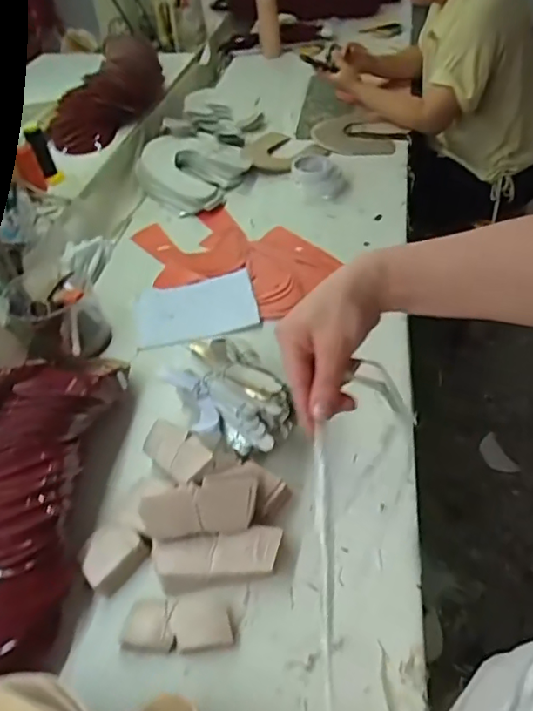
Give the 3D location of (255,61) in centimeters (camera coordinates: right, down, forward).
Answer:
(-3.8, -101.7, 189.7)

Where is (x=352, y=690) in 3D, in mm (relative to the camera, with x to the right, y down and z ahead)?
(90, 350, 574)

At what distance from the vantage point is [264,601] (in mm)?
637

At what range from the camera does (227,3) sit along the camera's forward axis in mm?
2111

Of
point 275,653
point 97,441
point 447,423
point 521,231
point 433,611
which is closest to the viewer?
point 521,231

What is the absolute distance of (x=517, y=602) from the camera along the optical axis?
50.73 inches

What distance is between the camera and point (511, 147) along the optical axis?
1391 millimetres

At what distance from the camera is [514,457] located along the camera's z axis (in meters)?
1.547

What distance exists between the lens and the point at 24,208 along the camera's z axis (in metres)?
1.006

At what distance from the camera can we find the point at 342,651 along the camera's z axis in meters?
0.595

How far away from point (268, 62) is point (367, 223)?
1.032 meters

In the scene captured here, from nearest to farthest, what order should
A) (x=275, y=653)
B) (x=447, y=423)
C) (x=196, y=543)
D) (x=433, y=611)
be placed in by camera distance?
(x=275, y=653) < (x=196, y=543) < (x=433, y=611) < (x=447, y=423)

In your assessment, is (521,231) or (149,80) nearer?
(521,231)

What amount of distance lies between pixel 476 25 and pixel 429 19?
0.571ft

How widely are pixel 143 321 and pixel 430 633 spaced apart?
942 mm

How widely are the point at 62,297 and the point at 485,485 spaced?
118.9cm

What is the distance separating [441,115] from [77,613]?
1.342 meters

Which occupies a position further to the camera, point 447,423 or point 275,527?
point 447,423

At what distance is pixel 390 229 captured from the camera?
3.879 ft

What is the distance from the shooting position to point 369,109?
143.6 centimetres

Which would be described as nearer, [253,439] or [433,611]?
[253,439]

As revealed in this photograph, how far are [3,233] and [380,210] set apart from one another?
2.480 feet

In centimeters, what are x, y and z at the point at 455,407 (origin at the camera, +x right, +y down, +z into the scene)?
(59.1, 16.2, 171.0)
